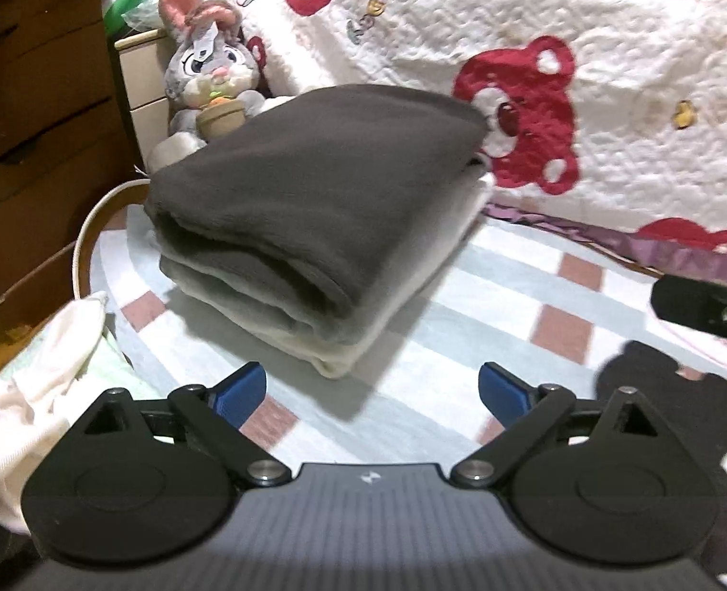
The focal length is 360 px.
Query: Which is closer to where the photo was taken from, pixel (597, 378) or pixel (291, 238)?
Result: pixel (291, 238)
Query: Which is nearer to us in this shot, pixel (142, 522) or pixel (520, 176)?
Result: pixel (142, 522)
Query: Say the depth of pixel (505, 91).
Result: 431 millimetres
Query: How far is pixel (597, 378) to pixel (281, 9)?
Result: 841 millimetres
